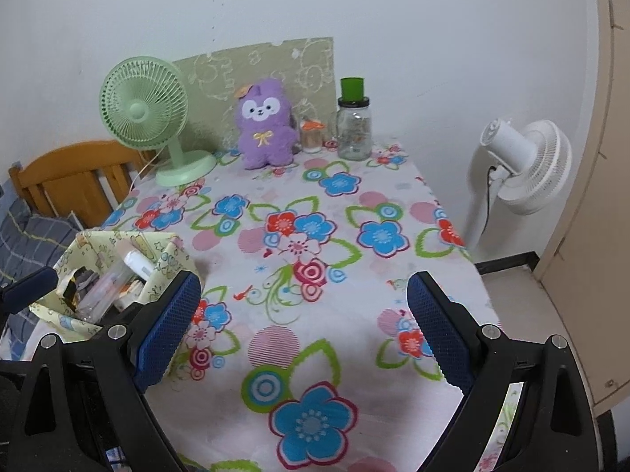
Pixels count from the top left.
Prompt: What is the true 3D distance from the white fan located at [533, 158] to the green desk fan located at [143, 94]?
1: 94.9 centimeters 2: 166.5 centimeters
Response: 1

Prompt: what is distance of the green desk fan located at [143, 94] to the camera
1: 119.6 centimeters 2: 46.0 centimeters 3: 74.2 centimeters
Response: 2

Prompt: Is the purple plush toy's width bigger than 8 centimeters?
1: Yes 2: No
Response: 1

